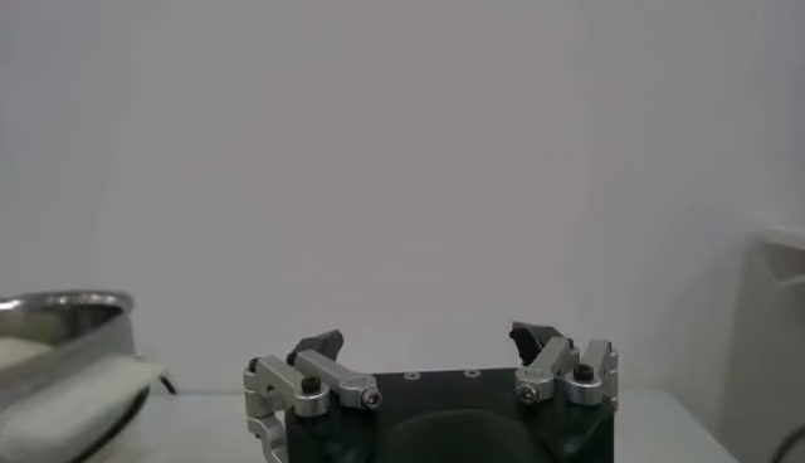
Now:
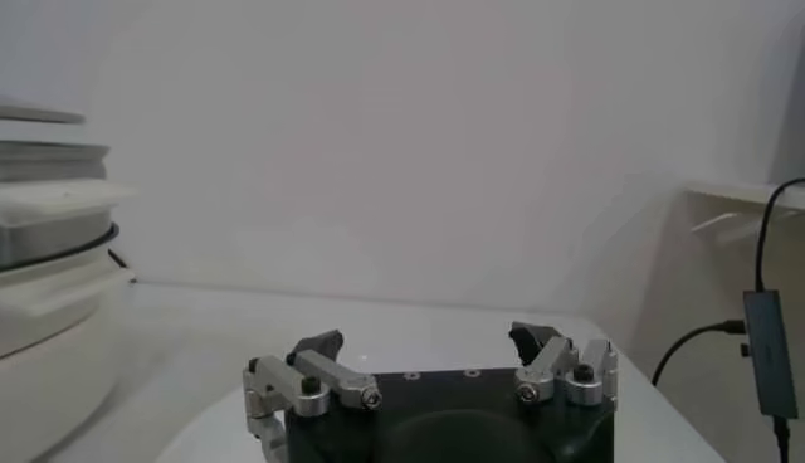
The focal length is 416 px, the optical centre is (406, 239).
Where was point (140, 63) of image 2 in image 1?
[162, 174]
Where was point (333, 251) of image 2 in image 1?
[373, 342]
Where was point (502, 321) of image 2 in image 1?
hidden
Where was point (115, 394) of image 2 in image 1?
out of view
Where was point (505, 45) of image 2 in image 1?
[532, 113]
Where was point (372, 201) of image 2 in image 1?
[409, 288]
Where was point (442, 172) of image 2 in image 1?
[480, 251]
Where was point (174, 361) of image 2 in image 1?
out of view
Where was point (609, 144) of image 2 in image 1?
[662, 201]
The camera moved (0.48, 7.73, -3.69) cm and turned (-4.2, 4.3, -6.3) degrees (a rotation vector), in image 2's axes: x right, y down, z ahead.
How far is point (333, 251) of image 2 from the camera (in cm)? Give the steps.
Same point in image 1: (373, 342)
Lens distortion: small
Corrected for the turn = (373, 342) rotated by (4.2, -4.3, 6.3) degrees = (333, 305)
Parallax in y = 305 - 251 = 54 px
Pixels from centre = 305 - 239 = 66 px
Depth = (focal length * move down - pixels from centre * move ahead) / parallax = (416 * 7.73 - 66 * (-3.69)) / 54 = (3215.68 - (-243.54)) / 54 = 3459.22 / 54 = 64.1 cm
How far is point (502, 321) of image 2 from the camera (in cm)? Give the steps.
Same point in image 1: hidden, so can't triangulate
Depth by eye ~ 59.3 cm
